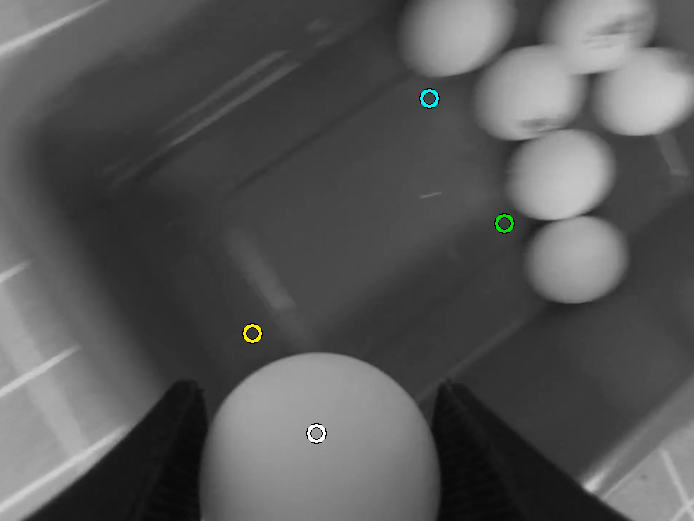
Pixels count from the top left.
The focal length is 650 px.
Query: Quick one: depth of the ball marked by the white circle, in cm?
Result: 10.2 centimeters.
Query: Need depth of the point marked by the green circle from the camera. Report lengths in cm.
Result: 31.5 centimeters.
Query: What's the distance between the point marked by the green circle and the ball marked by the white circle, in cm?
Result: 23.2 centimeters.
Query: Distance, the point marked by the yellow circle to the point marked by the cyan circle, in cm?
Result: 13.4 centimeters.
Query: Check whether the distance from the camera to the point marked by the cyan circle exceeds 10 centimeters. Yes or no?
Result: Yes.
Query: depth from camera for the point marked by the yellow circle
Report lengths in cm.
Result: 27.9 centimeters.
